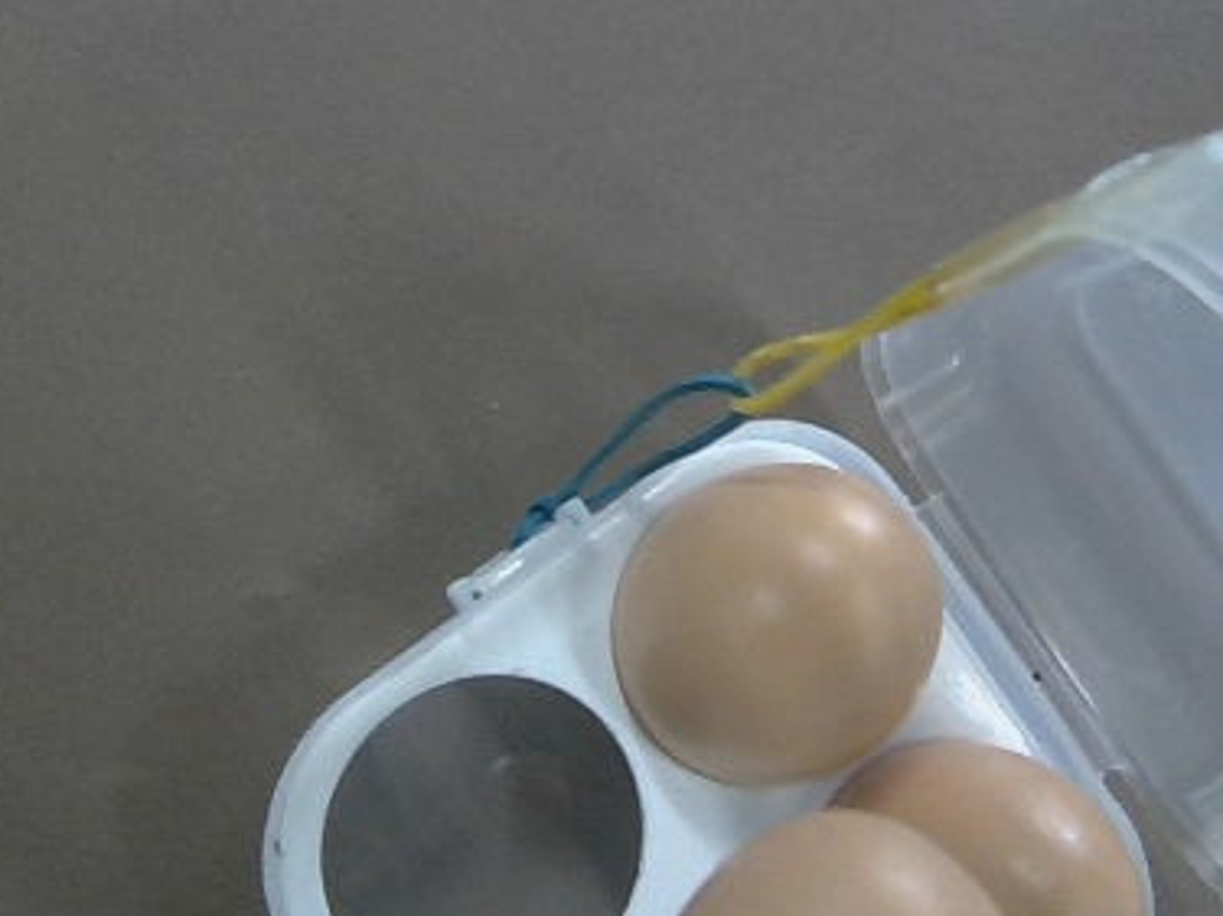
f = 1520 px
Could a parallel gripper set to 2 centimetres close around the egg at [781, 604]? no
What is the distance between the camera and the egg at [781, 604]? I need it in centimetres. 19.3
